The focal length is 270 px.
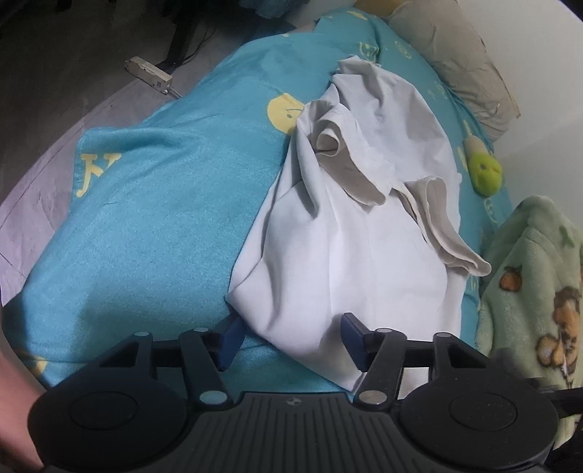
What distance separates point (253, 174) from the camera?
20.6cm

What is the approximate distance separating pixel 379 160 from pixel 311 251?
115 mm

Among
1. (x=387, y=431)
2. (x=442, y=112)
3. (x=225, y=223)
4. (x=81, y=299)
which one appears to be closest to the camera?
(x=387, y=431)

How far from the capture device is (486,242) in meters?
0.523

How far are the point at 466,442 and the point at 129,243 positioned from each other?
18.7 cm

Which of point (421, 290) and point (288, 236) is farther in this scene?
point (421, 290)

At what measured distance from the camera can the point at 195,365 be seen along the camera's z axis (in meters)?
0.076

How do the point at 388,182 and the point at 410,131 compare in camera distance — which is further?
the point at 410,131

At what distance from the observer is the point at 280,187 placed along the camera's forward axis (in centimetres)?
19.7

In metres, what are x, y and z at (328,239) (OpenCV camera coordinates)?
(0.021, -0.009, 0.167)

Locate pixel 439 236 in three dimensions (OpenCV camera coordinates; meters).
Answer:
(0.149, -0.019, 0.250)

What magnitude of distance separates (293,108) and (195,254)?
0.188 m

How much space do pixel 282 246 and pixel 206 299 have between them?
0.058m

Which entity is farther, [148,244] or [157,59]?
[157,59]

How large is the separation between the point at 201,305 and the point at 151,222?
64 mm

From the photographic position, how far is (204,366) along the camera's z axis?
0.075m

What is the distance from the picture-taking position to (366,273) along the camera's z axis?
0.174m

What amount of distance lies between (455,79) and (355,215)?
1040 millimetres

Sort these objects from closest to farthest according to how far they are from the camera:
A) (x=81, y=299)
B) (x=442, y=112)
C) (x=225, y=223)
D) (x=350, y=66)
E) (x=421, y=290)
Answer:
(x=81, y=299) → (x=225, y=223) → (x=421, y=290) → (x=350, y=66) → (x=442, y=112)

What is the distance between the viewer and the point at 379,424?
5.0cm

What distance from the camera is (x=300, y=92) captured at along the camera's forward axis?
10.74 inches

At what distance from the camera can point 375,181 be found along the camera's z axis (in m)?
0.199

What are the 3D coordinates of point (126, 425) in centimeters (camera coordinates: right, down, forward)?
(-3.7, 3.8, 4.3)
